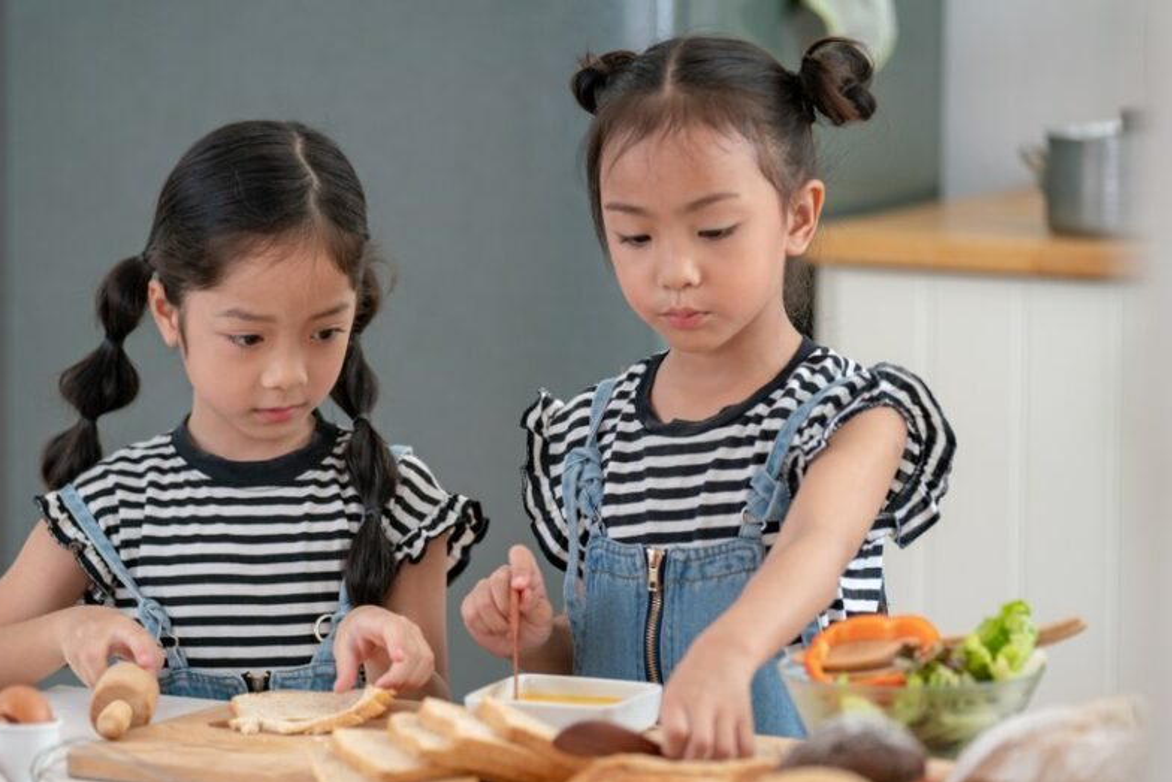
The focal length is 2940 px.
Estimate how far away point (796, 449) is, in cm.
228.1
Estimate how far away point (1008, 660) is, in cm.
186.7
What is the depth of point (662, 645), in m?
2.301
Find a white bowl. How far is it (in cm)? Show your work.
Location: (565, 713)
Edge pixels: (467, 694), (658, 704)
Size in the image = √((658 − 467)² + (704 − 694)²) = 191 px
Actual size ≈ 12.8 cm
Distance from the camera = focal length × actual size / size in the image = 2940 × 12.8 / 191 = 197.0 cm
